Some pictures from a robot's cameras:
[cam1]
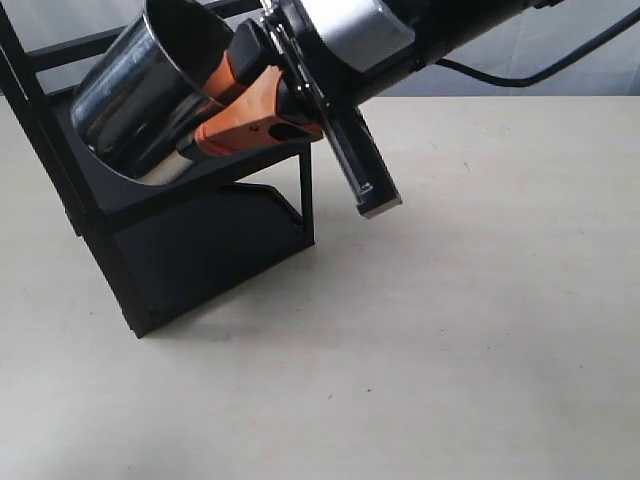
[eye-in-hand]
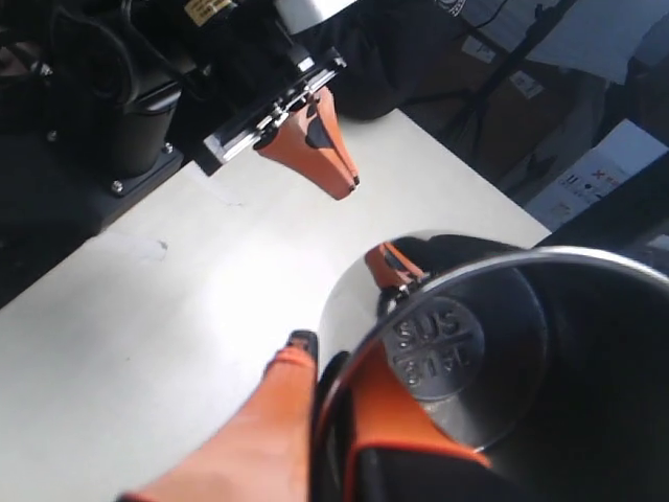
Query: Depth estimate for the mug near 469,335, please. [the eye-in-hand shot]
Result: ~15.0 centimetres
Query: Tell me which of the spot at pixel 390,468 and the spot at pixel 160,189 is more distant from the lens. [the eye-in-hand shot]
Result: The spot at pixel 160,189
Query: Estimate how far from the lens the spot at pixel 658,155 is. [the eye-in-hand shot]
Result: ~142.8 centimetres
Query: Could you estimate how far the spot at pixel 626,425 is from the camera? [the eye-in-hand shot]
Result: ~12.7 centimetres
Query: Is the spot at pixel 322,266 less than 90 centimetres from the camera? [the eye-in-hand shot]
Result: Yes
